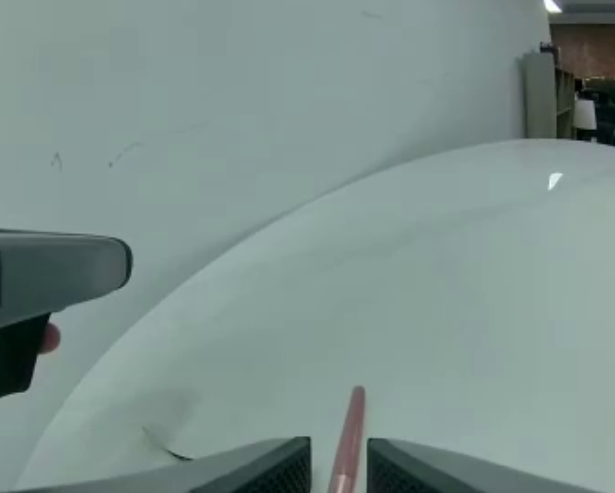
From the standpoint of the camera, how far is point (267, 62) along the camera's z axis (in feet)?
1.34

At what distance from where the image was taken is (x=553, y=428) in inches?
3.24

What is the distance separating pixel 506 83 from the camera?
889mm

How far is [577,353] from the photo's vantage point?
0.11m

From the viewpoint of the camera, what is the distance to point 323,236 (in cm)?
35.1

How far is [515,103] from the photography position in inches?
38.32

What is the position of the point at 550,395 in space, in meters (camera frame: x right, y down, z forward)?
(0.124, 0.071, 0.097)

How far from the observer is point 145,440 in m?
0.15

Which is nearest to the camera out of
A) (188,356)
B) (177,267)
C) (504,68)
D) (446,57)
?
(188,356)

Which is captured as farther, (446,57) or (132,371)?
(446,57)

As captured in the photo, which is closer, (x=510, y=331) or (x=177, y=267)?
(x=510, y=331)

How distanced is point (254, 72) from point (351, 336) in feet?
1.34

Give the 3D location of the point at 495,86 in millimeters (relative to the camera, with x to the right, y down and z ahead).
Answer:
(649, -609, 838)

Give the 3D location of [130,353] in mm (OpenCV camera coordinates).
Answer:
(-189, 104, 254)

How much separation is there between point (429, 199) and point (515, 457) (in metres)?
0.34

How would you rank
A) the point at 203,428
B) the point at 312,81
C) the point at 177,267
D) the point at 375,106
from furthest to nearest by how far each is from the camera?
1. the point at 375,106
2. the point at 312,81
3. the point at 177,267
4. the point at 203,428

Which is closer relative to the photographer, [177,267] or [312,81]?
[177,267]

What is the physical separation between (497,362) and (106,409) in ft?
0.99

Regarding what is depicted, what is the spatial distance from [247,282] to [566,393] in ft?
0.96

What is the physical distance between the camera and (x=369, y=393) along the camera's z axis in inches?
5.48

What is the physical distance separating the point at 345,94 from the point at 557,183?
385 mm

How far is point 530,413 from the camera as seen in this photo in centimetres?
9.4

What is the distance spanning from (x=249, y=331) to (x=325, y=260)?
0.11m
